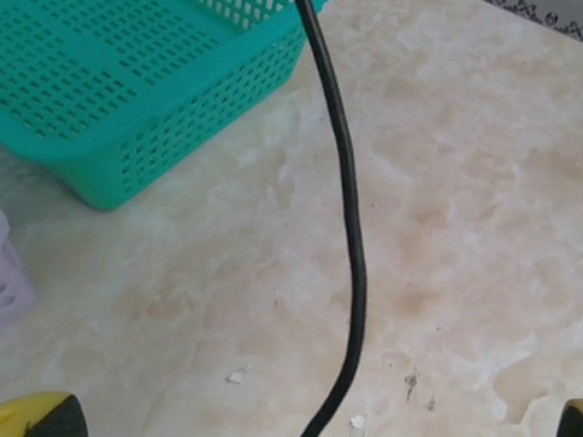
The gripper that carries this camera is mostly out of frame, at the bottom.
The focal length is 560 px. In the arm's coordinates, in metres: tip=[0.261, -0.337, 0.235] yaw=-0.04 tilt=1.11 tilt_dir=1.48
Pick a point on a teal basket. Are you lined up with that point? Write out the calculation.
Teal basket: pixel (102, 56)
Where the gripper would land if it went straight down: below the picture
Offset right in the picture ≈ -0.159 m
Offset up in the picture ≈ 0.351 m
Picture right, in the arm's axes = (cos(yaw), sin(yaw)) = (cos(-0.04), sin(-0.04)) = (0.999, -0.040)
Picture up, in the arm's axes = (-sin(yaw), cos(yaw)) = (0.040, 0.999)
Move = offset right × picture right + offset up × picture up = -0.159 × (0.999, -0.040) + 0.351 × (0.040, 0.999) = (-0.145, 0.357) m
Target = tip + move = (0.261, -0.337) + (-0.145, 0.357) = (0.116, 0.020) m
Distance to move = √((-0.145)² + 0.357²) = 0.385 m
Lined up (within 0.02 m)? 0.385 ≥ 0.02, so no
